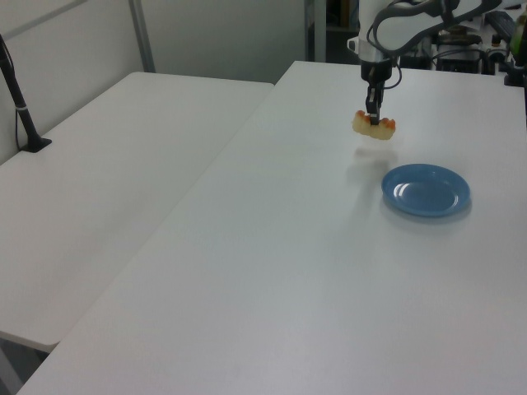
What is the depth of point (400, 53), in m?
1.048
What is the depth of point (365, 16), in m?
1.127
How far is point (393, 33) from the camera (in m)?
1.018
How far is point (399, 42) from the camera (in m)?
1.023
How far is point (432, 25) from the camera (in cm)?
98.3
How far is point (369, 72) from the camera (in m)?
1.206
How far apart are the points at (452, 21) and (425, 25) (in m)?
0.051
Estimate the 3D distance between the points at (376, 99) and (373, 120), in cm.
6.7
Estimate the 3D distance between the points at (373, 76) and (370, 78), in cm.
1.1
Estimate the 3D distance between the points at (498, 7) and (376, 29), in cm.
23.0
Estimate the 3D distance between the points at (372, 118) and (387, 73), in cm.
12.9
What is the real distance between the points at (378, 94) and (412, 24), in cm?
26.2
